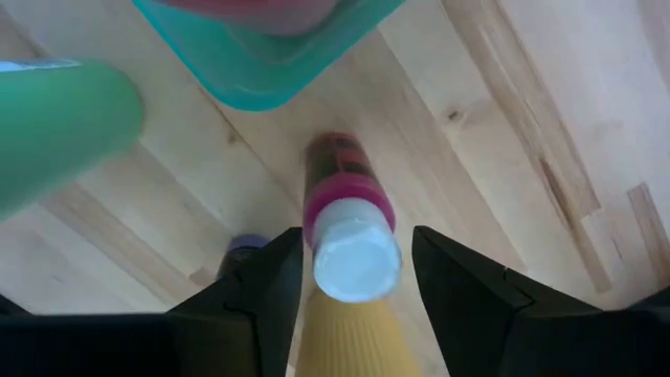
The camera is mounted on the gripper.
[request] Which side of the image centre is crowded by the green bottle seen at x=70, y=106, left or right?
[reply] left
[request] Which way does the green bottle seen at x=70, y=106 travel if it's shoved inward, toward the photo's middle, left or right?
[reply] right
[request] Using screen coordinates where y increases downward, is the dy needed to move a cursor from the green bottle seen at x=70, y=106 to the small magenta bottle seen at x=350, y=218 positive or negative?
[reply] positive
